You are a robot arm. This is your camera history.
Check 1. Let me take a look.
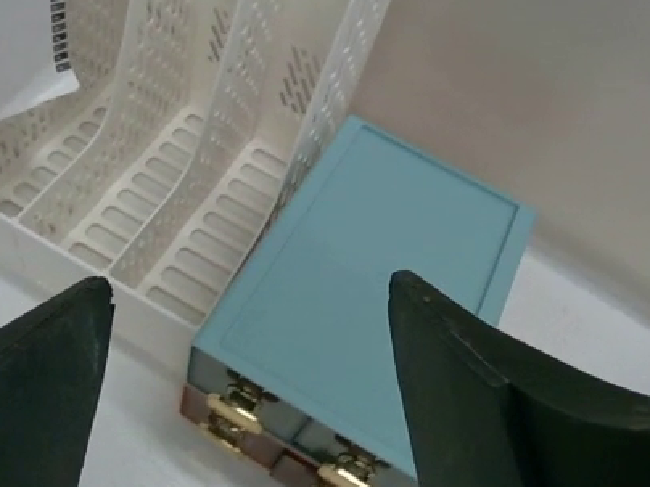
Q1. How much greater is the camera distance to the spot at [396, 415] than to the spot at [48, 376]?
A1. 27.8 centimeters more distance.

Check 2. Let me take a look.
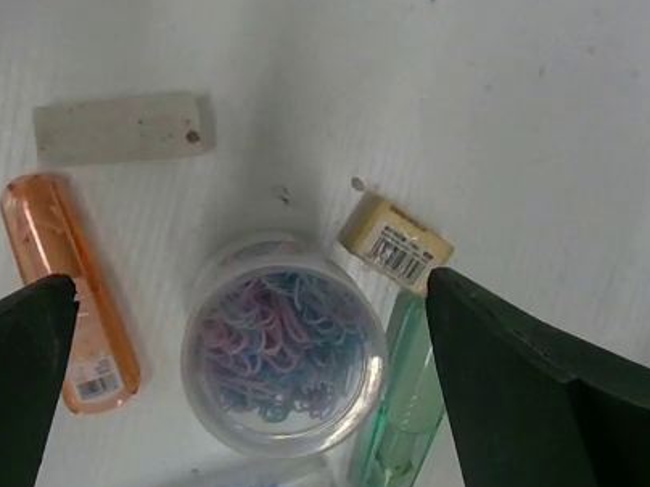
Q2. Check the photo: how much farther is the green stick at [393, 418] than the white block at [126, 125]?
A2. by 3.6 centimeters

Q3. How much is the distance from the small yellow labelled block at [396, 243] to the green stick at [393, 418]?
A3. approx 6.6 centimeters

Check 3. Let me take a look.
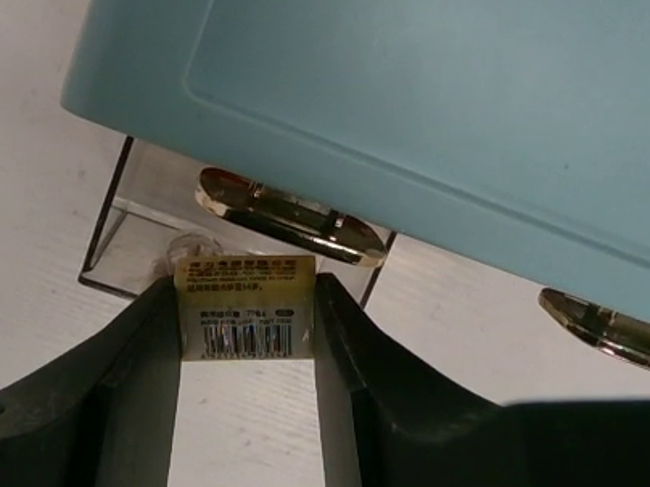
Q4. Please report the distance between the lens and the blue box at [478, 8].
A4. I'd estimate 8.6 centimeters.

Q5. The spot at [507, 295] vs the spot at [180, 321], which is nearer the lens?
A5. Closer: the spot at [180, 321]

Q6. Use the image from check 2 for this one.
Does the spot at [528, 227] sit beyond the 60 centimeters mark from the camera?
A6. Nope

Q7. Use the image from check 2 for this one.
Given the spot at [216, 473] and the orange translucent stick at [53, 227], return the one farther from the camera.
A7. The spot at [216, 473].

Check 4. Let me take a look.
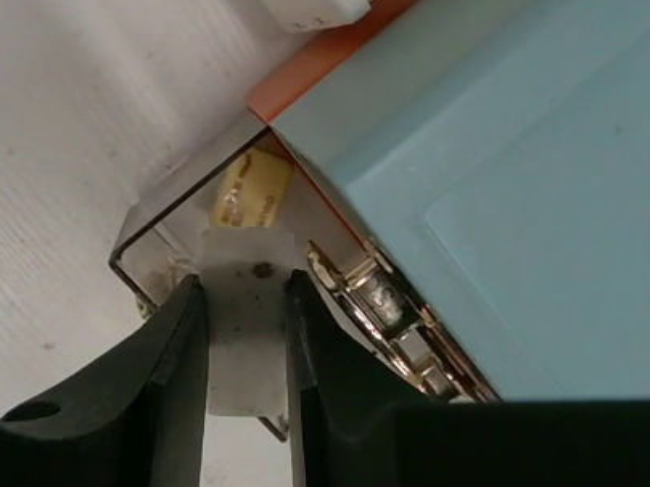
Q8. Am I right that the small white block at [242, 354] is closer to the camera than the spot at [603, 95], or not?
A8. Nope

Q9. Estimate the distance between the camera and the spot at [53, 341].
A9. Approximately 24.8 centimeters.

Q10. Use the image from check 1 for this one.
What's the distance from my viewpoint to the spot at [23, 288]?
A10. It's 51.3 centimeters away.

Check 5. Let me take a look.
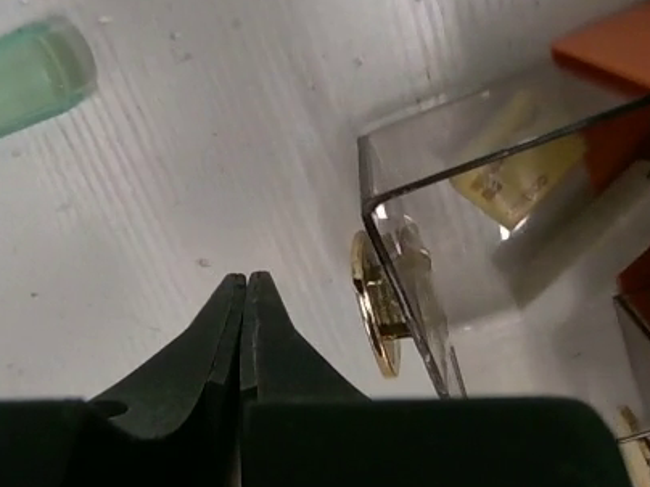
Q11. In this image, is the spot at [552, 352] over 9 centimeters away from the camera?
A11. Yep

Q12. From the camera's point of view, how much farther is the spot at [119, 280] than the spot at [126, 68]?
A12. Depth difference is 3.0 centimeters.

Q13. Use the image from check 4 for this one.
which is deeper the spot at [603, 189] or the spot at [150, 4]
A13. I'd go with the spot at [150, 4].

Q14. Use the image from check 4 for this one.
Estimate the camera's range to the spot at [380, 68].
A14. 12.8 centimeters.

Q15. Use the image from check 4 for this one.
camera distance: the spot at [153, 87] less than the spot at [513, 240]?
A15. Nope

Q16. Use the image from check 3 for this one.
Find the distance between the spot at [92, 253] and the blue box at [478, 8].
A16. My estimate is 19.0 centimeters.

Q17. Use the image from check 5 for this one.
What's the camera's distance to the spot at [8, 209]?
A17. The depth is 20.6 centimeters.

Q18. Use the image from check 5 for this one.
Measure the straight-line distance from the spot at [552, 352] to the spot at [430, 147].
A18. Roughly 10.7 centimeters in a straight line.

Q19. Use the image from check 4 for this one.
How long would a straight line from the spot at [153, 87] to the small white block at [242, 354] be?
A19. The distance is about 12.1 centimeters.

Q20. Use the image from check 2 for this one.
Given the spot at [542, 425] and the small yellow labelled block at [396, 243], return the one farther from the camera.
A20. Farther: the small yellow labelled block at [396, 243]

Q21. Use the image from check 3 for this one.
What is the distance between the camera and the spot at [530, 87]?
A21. 9.0 centimeters or so.

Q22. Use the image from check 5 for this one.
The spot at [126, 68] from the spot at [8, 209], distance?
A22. Close to 6.6 centimeters.

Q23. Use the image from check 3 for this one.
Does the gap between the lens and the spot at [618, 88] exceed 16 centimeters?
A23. Nope

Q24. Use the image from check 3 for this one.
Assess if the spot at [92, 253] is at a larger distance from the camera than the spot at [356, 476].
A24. Yep

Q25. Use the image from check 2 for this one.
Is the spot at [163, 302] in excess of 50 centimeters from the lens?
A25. Nope

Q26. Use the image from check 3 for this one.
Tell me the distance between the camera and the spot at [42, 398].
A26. Somewhere near 7.8 centimeters.

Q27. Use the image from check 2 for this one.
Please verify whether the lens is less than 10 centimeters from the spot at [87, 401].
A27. Nope

